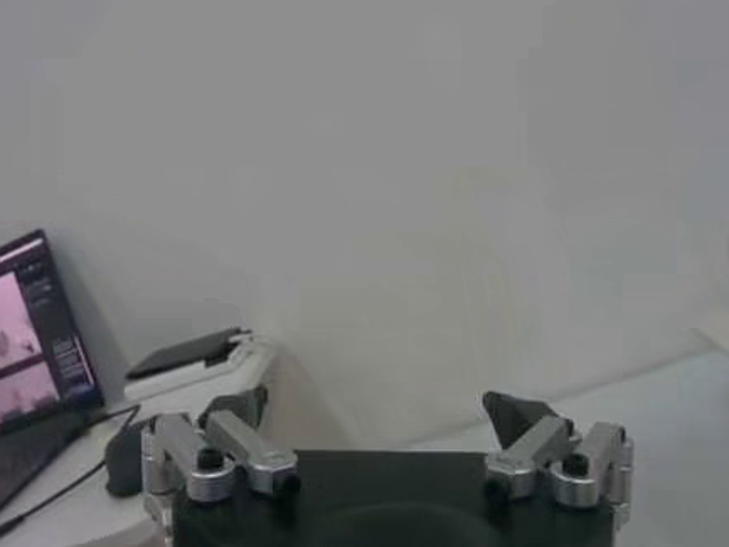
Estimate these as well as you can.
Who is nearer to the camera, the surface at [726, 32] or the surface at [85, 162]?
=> Going with the surface at [726, 32].
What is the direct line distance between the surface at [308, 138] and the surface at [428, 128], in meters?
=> Approximately 0.143 metres.
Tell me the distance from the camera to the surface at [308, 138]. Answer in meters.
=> The camera is 0.664 metres from the surface at [308, 138].
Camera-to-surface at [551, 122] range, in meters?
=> 0.620 metres or so.
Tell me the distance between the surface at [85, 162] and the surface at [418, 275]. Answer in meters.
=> The distance is about 0.458 metres.
